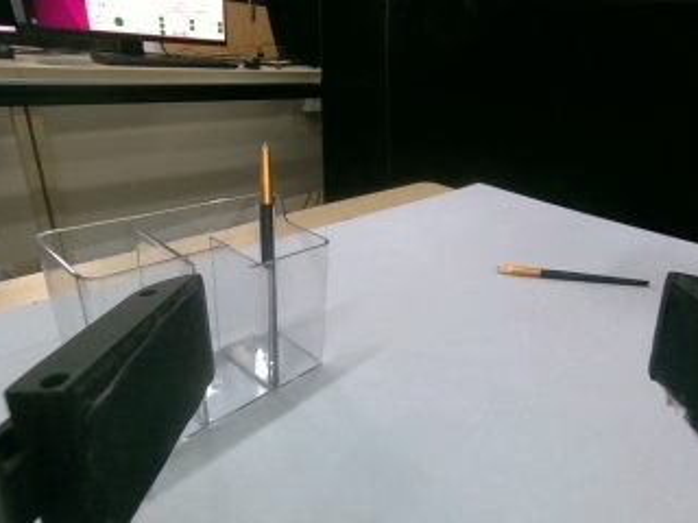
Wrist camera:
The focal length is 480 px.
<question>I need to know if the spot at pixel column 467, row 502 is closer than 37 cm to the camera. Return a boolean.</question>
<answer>True</answer>
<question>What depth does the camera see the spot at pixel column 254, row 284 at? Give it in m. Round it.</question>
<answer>Roughly 0.24 m</answer>
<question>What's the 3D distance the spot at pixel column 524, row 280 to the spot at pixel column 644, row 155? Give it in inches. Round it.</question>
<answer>Roughly 37 in</answer>
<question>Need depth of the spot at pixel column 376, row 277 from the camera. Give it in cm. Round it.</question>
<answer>Roughly 43 cm</answer>
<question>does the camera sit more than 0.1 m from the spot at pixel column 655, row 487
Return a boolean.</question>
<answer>True</answer>
